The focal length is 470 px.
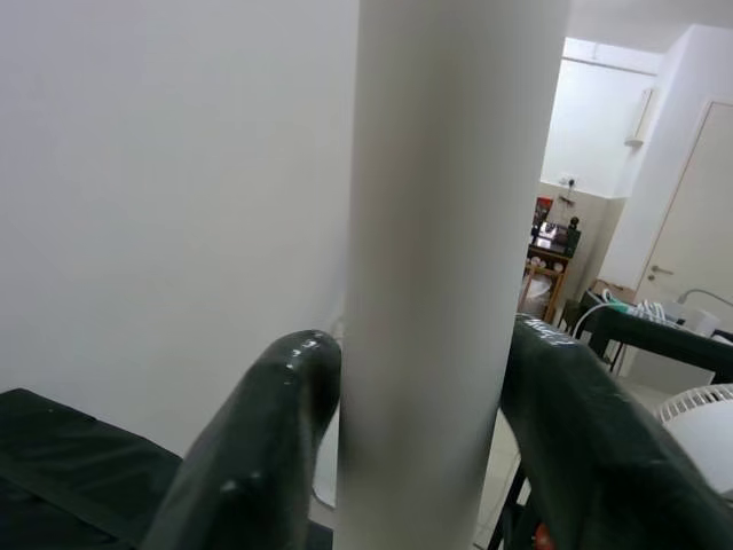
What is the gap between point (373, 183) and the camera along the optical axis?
69 millimetres

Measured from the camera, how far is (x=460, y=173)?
65mm

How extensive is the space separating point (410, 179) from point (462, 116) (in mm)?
11

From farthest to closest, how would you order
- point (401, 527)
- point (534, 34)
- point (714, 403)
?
point (714, 403), point (401, 527), point (534, 34)

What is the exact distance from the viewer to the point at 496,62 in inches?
2.45

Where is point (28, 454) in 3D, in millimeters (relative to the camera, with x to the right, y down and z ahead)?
(-362, 191, 482)

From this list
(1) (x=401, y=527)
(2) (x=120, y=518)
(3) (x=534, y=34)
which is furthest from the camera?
(2) (x=120, y=518)

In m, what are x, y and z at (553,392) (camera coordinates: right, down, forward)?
(0.027, 0.018, 0.070)

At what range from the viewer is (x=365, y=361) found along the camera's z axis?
0.255ft

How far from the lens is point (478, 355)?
7.5cm

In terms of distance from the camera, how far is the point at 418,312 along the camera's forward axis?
72 millimetres

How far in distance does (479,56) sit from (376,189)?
23mm

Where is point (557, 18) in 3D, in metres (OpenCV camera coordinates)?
(0.025, -0.035, 0.063)

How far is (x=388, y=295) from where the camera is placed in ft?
0.237

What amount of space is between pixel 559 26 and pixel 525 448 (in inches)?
2.57

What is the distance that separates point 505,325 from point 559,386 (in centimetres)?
1.3

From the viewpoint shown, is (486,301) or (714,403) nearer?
(486,301)

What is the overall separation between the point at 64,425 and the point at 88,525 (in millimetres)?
161

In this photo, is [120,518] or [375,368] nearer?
[375,368]

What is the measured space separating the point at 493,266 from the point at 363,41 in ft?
0.127

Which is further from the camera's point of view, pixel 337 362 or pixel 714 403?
pixel 714 403

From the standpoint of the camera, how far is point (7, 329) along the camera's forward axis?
463 millimetres

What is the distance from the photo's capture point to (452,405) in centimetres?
7.6
